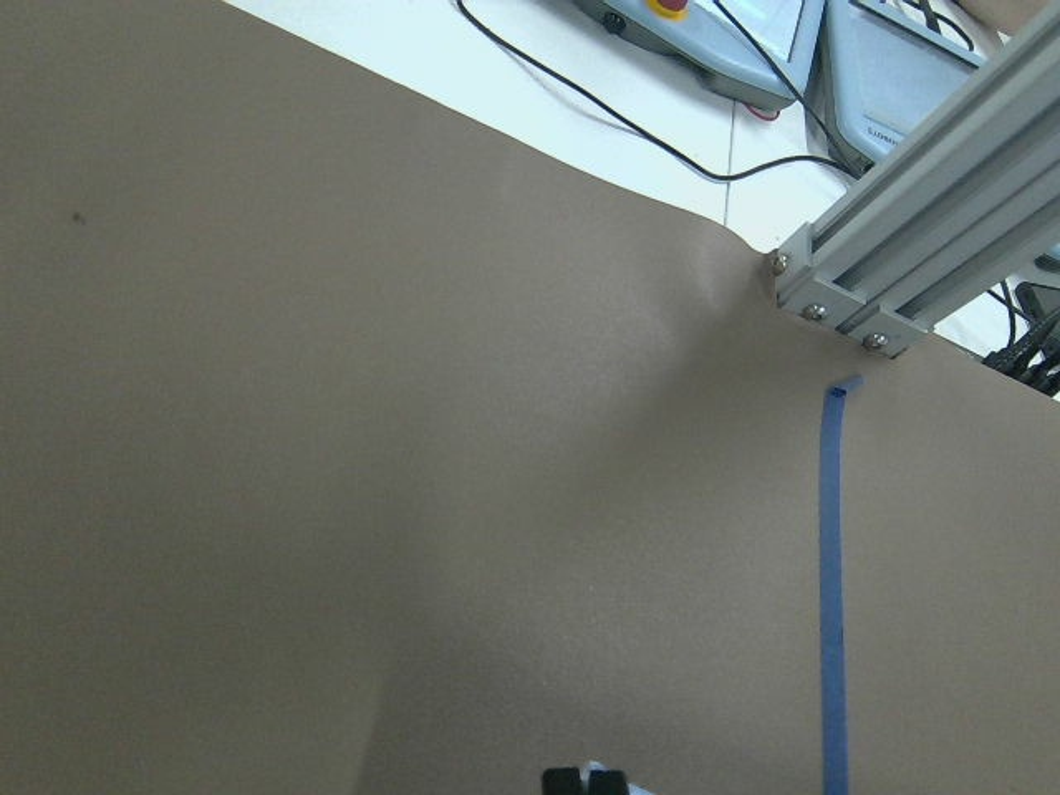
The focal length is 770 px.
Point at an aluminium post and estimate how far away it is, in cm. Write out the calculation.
Pixel: (928, 216)
Edges: (906, 139), (1021, 267)
Size in pixels = sqrt((1021 - 906)**2 + (267 - 139)**2) = 172 px
Actual size ~ 6.6 cm
Distance = focal length * actual size / size in pixels = 770 * 6.6 / 172 = 29.5 cm
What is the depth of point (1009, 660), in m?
0.296
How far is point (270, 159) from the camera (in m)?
0.269
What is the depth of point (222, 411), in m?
0.222
